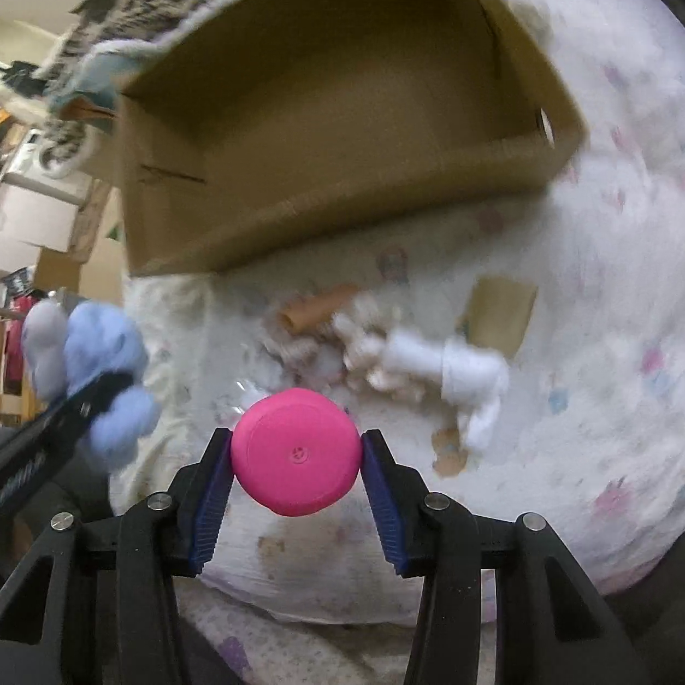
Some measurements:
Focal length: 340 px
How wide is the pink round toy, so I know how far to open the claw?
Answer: approx. 0.042 m
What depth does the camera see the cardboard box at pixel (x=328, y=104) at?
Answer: approx. 0.216 m
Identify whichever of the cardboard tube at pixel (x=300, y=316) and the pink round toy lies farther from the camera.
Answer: the cardboard tube
